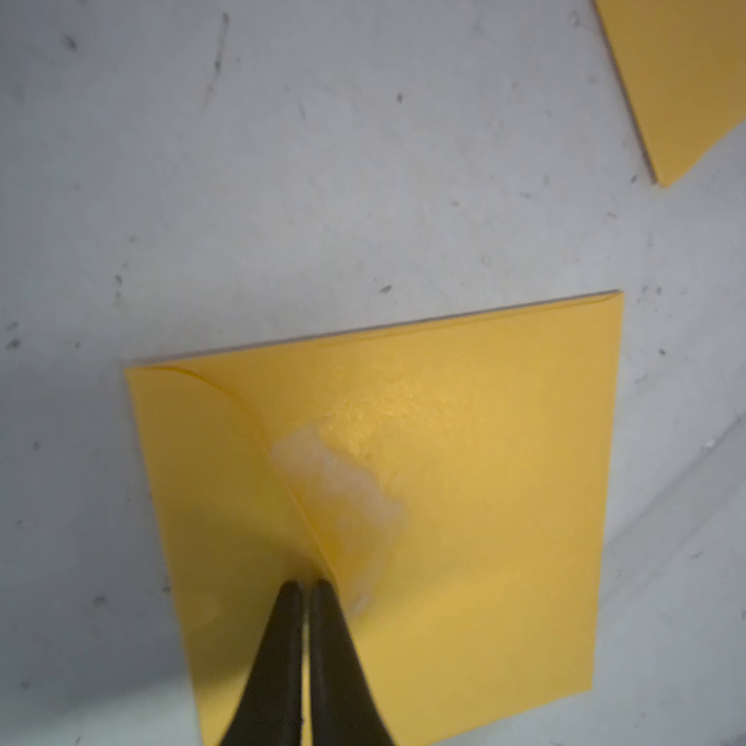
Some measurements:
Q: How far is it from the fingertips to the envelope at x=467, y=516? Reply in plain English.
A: The envelope at x=467, y=516 lies roughly 40 millimetres from the fingertips.
